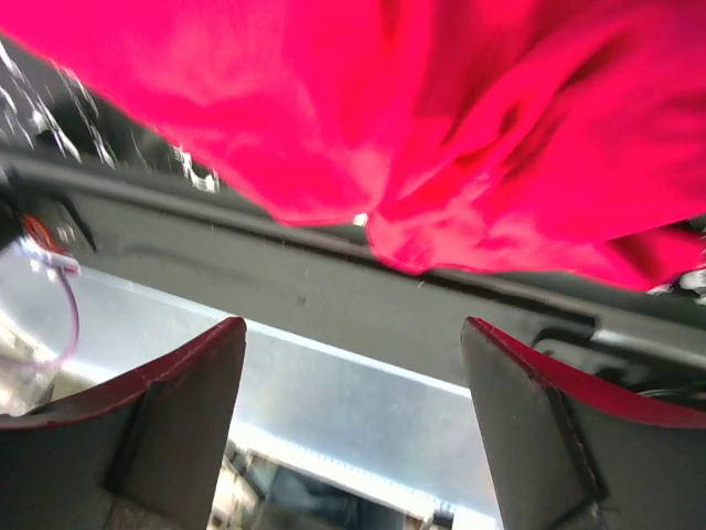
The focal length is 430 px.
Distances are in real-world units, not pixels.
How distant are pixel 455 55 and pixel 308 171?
9.0cm

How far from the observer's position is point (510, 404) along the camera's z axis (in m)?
0.107

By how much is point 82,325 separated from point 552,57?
68.8cm

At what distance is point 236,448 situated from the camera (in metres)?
0.828

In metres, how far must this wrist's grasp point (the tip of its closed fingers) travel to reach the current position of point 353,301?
0.198

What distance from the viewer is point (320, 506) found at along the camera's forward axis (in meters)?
0.954

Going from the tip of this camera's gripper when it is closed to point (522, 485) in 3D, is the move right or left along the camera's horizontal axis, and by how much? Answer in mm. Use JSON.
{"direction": "right", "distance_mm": 40}

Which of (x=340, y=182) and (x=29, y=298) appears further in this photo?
(x=29, y=298)

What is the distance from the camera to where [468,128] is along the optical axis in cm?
17.3

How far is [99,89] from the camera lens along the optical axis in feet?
0.855

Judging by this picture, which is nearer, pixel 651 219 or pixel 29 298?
pixel 651 219

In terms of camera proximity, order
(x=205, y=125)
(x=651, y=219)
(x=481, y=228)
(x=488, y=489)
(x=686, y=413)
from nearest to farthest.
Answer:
1. (x=686, y=413)
2. (x=651, y=219)
3. (x=481, y=228)
4. (x=205, y=125)
5. (x=488, y=489)

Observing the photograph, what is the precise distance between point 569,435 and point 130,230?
40.3cm

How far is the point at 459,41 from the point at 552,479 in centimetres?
14.5

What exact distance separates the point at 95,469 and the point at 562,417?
80 millimetres

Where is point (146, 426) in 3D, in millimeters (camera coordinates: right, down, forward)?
(-40, 29, 81)

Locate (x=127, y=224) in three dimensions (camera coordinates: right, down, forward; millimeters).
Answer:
(-207, -40, 386)

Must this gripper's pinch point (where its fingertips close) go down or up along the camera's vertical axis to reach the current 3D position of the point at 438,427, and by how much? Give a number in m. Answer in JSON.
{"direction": "down", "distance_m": 0.148}

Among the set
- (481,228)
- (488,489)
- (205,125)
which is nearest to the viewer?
(481,228)

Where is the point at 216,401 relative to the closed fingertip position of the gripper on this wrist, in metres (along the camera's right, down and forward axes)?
(-0.037, 0.017, -0.029)

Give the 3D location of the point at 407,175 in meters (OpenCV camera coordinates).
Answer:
(0.022, -0.042, 0.194)

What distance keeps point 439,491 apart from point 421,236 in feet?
1.585

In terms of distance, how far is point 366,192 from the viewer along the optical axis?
0.208 meters

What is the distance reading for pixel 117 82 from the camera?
0.245 meters

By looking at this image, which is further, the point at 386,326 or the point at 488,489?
the point at 488,489

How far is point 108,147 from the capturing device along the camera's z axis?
32.1 centimetres

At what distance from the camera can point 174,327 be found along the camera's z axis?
508 millimetres
